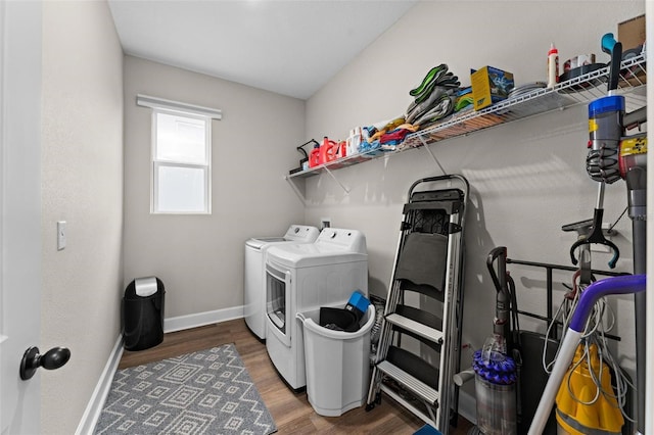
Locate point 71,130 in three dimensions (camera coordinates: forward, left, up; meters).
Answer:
(1.24, 1.16, 0.40)

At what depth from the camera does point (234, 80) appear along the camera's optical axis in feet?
10.1

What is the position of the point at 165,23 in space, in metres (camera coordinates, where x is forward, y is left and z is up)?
(2.21, 1.30, 1.56)

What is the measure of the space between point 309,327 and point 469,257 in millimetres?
1053

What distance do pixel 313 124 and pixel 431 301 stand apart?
248 cm

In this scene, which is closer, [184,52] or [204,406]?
[204,406]

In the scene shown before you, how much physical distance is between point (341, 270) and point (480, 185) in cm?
107

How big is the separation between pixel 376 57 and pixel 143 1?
181 centimetres

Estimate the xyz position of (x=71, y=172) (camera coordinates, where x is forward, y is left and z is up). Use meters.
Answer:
(1.24, 1.16, 0.21)

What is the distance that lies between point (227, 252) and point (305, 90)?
213 centimetres

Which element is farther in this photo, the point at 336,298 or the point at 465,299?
the point at 336,298

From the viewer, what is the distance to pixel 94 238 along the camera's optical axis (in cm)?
160

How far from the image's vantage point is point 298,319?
1.81m

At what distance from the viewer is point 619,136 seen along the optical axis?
0.81 metres

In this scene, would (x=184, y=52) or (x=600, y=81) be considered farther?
(x=184, y=52)

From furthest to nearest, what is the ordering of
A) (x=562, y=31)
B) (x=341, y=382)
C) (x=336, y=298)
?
(x=336, y=298) > (x=341, y=382) > (x=562, y=31)

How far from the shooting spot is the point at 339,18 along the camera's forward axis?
7.06 ft

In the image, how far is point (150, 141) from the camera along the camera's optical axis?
275 centimetres

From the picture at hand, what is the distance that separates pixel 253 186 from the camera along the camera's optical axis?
10.7 feet

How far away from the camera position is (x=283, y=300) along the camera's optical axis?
2.06m

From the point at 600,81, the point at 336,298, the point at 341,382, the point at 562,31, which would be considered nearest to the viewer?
the point at 600,81

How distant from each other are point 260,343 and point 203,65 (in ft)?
9.22

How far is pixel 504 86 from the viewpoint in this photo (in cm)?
132
